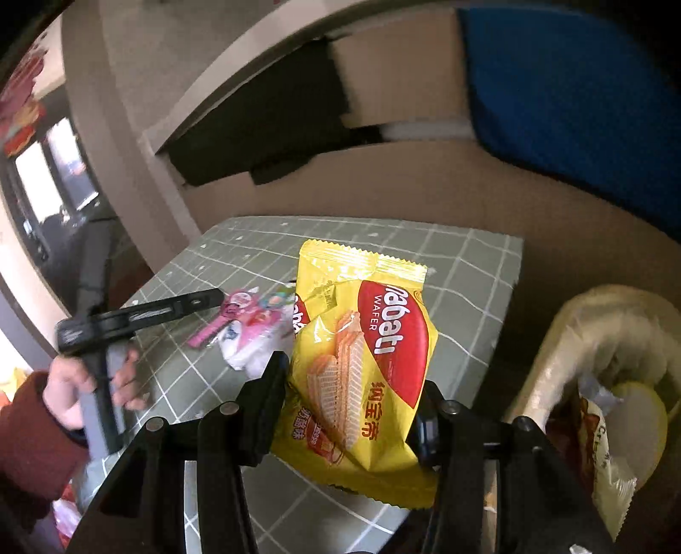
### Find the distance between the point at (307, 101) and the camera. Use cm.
28.6

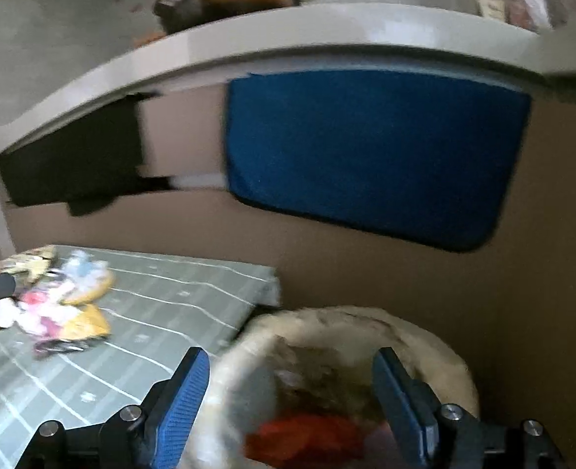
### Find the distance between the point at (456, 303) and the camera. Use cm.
38.0

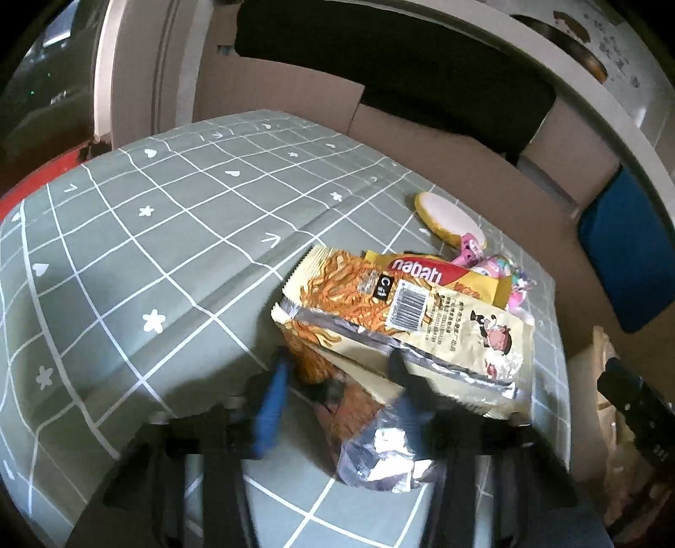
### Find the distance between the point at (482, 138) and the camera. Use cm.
31.5

